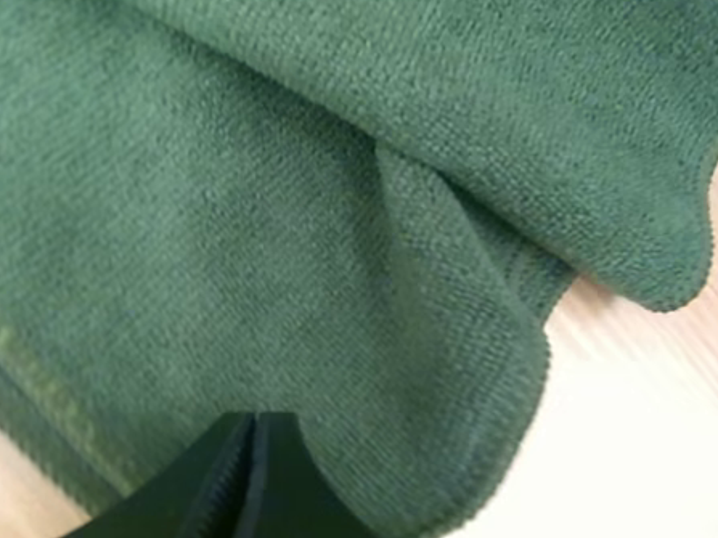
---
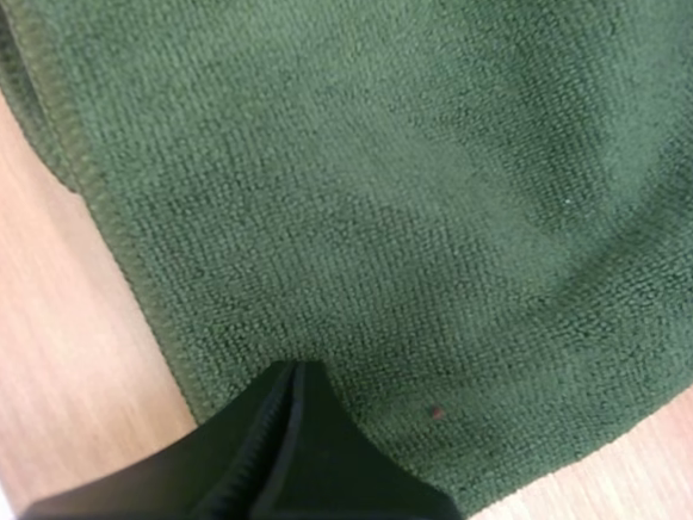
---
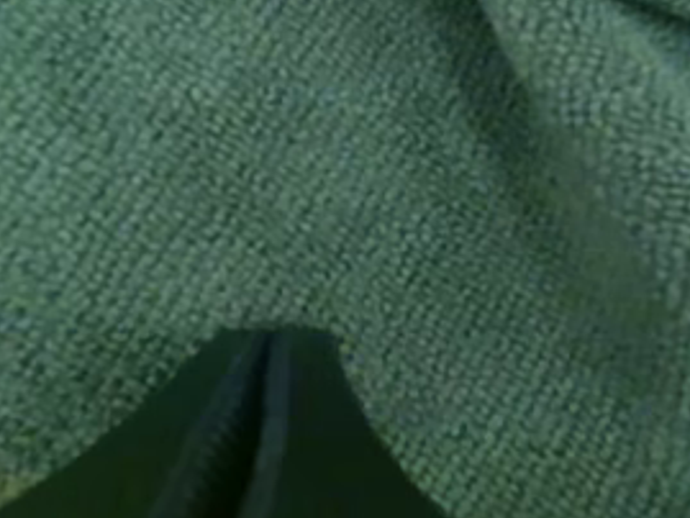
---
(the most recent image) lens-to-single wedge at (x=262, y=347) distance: 112 mm
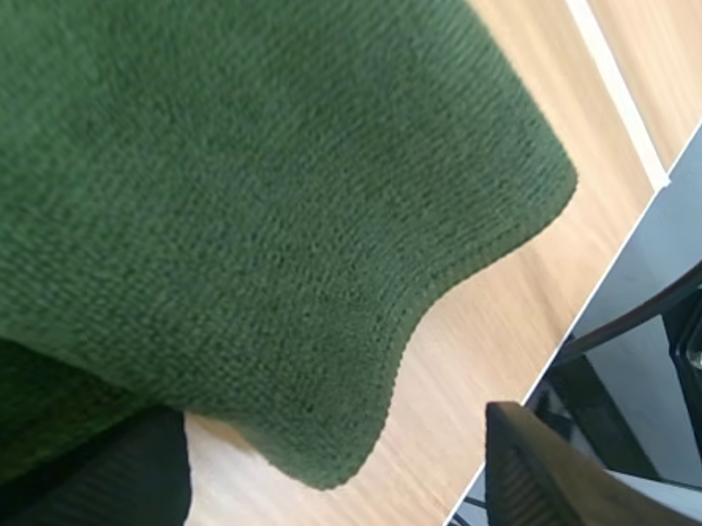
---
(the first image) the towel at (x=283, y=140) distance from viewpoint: 132 mm
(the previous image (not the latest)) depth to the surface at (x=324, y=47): 128 mm
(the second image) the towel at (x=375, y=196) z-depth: 131 mm
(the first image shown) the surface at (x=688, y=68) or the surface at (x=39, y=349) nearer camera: the surface at (x=39, y=349)
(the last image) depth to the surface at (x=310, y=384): 131 mm
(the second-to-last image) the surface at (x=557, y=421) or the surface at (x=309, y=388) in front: the surface at (x=309, y=388)
